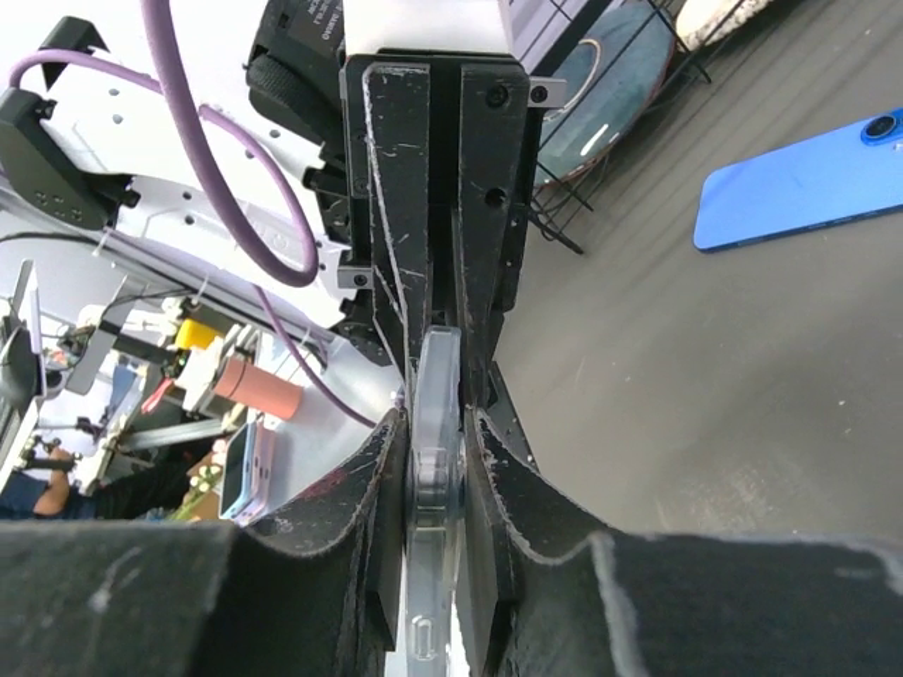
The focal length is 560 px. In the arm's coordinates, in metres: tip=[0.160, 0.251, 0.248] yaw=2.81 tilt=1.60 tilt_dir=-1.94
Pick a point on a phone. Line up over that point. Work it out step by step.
Phone: at (835, 177)
Spot straight below the gripper: (803, 605)
Offset right in the picture ≈ 0.123 m
Offset up in the picture ≈ 0.221 m
Picture right, in the arm's axes = (cos(yaw), sin(yaw)) = (cos(2.81), sin(2.81)) = (-0.946, 0.326)
Picture up, in the arm's axes = (-sin(yaw), cos(yaw)) = (-0.326, -0.946)
Move = offset right · picture right + offset up · picture up = 0.123 · (-0.946, 0.326) + 0.221 · (-0.326, -0.946) = (-0.188, -0.169) m
Goal = tip + move = (0.160, 0.251) + (-0.188, -0.169) = (-0.028, 0.082) m
Length of the move = √((-0.188)² + (-0.169)²) = 0.253 m
Lined up before moving (within 0.02 m)? 0.253 ≥ 0.02, so no
